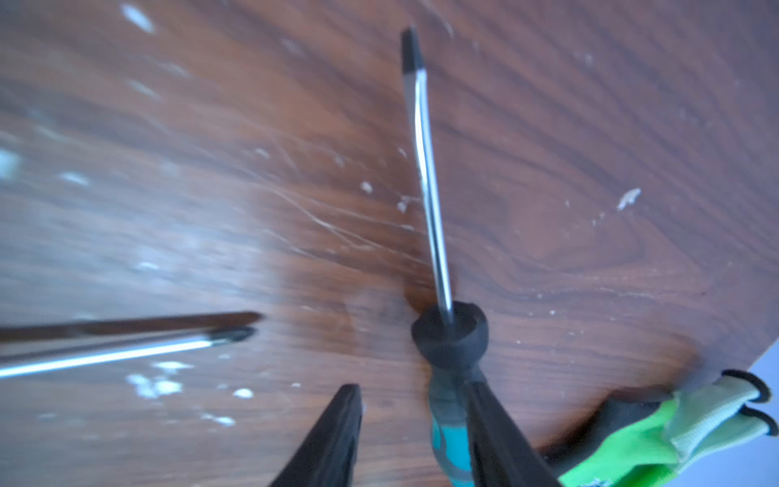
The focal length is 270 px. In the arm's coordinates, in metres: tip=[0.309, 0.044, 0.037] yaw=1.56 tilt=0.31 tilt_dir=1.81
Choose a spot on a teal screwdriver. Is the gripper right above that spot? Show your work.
Teal screwdriver: pixel (448, 337)
Where the gripper would land: (387, 353)
Error right in the image ≈ 0.019 m
Error up in the image ≈ 0.017 m
Image right, in the arm's axes = (cos(yaw), sin(yaw)) = (cos(1.56), sin(1.56)) = (0.011, 1.000)
Image up, in the arm's axes = (-sin(yaw), cos(yaw)) = (-1.000, 0.011)
Move = error right × image right + error up × image up = 0.019 × (0.011, 1.000) + 0.017 × (-1.000, 0.011) = (-0.017, 0.019) m
Goal = tip + move = (0.309, 0.044) + (-0.017, 0.019) = (0.292, 0.063) m
Length of the move = √((-0.017)² + 0.019²) = 0.025 m
Lined up (within 0.02 m)? 0.025 ≥ 0.02, so no
